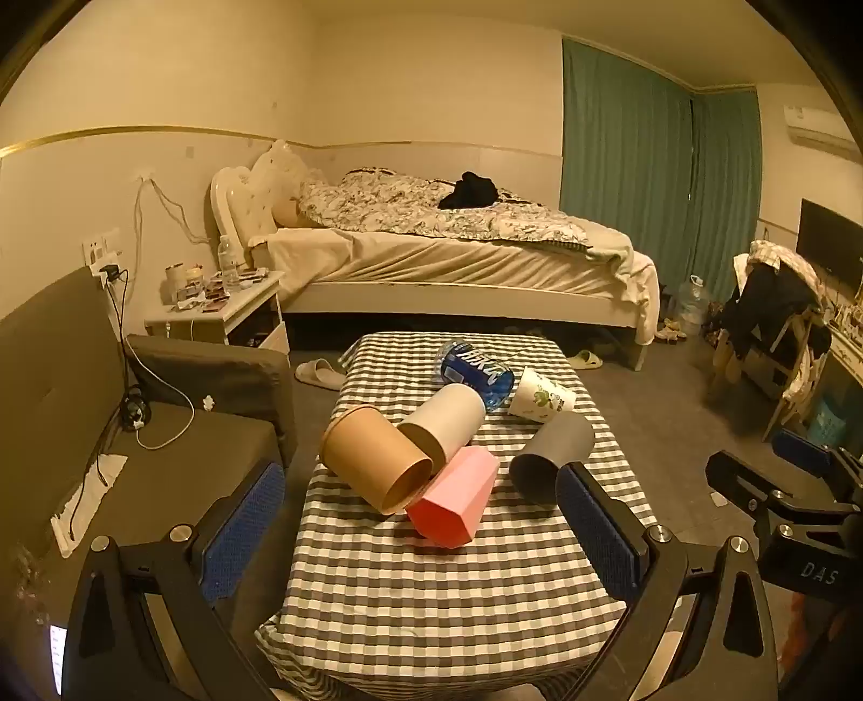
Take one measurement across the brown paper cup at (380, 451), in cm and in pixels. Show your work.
Actual size ~ 7.1 cm
Edges: (349, 485), (399, 431)
Size in pixels = sqrt((399 - 349)**2 + (485 - 431)**2) = 74 px
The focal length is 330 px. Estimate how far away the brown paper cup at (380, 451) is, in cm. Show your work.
Depth = focal length * actual size / size in pixels = 330 * 7.1 / 74 = 31.7 cm
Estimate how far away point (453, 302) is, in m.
1.39
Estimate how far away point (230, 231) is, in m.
1.20
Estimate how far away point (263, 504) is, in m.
0.09
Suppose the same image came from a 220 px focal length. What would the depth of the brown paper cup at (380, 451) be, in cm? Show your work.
Depth = focal length * actual size / size in pixels = 220 * 7.1 / 74 = 21.1 cm
